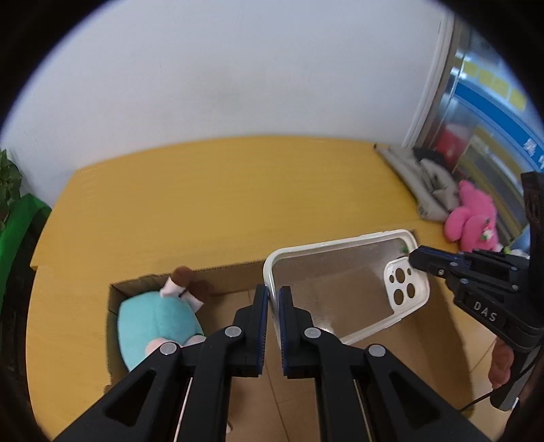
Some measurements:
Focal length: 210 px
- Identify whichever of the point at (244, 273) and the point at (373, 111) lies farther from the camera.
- The point at (373, 111)
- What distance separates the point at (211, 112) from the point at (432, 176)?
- 64.3cm
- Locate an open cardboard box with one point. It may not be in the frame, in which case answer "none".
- (231, 272)
